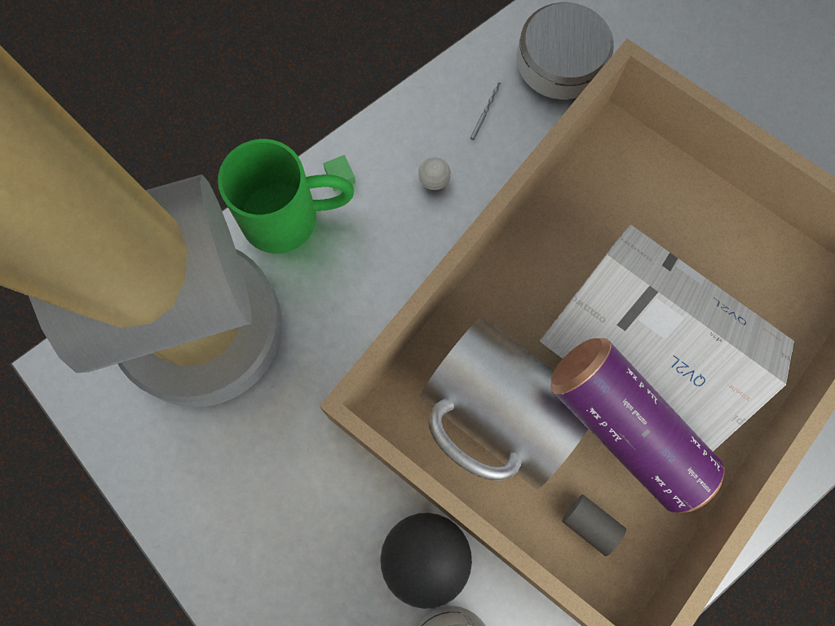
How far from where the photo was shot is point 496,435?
57.6 centimetres

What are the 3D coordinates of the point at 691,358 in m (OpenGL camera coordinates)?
(0.197, -0.033, -0.561)

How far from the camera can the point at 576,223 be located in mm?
691

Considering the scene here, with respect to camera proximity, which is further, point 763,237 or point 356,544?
point 763,237

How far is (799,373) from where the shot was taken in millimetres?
658

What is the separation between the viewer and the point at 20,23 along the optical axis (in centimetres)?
157.0

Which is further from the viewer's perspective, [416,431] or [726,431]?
[416,431]

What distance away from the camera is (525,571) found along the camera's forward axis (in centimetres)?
54.6

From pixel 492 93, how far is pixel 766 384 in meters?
0.358

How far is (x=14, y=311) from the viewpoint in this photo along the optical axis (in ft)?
4.641

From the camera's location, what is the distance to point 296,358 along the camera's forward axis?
2.164 feet

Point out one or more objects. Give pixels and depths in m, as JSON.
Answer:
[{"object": "box", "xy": [678, 336], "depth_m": 0.559}, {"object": "ball", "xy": [434, 173], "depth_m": 0.675}]

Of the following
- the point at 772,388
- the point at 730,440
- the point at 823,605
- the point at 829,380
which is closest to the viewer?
the point at 772,388

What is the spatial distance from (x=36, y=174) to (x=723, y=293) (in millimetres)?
494

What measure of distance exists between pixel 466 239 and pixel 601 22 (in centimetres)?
26.2

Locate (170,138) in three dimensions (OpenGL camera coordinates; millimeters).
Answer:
(-480, 339, -1507)

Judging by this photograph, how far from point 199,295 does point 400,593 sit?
0.260m

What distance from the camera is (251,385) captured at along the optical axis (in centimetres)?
64.8
